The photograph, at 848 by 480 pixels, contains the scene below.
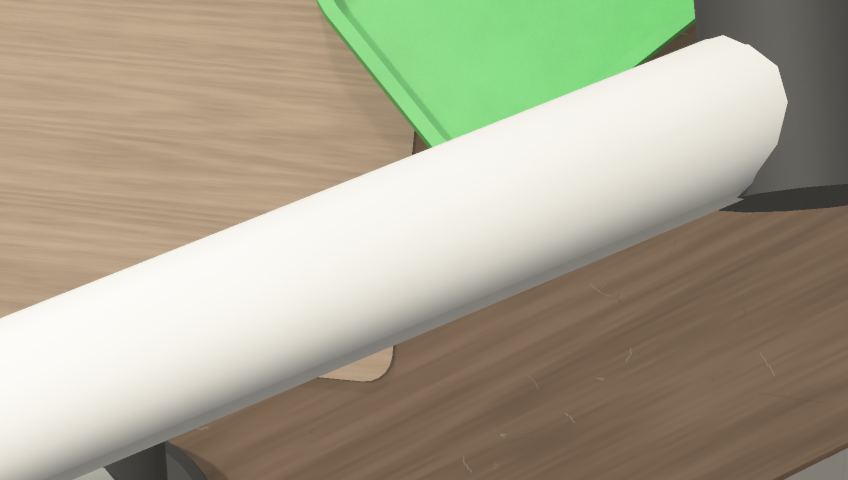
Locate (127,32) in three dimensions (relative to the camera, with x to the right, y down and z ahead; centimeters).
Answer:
(-11.5, -8.1, 140.8)

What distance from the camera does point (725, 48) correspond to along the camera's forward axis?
3.412ft

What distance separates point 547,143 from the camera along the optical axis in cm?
101.0

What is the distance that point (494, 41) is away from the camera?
1405 mm

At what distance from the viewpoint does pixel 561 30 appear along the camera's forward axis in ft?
4.611

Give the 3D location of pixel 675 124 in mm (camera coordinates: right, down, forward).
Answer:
(71, -33, 1021)

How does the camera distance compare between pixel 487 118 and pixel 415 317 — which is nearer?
pixel 415 317

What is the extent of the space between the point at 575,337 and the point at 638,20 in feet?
0.412

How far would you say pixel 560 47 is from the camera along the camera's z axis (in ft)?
4.608

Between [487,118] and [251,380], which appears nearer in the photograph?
[251,380]

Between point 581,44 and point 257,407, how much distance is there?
0.617 ft

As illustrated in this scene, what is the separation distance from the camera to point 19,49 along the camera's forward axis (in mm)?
1408

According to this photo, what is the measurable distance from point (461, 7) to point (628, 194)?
15.81 inches

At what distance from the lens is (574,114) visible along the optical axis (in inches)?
40.05

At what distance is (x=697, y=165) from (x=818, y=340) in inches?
15.22

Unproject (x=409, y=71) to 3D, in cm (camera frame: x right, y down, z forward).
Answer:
(-0.6, -6.5, 140.4)

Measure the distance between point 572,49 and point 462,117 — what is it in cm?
5.0

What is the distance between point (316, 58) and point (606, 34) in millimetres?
113

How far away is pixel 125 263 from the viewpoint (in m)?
1.399

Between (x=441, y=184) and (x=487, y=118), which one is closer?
(x=441, y=184)

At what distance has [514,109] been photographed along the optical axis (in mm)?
1402
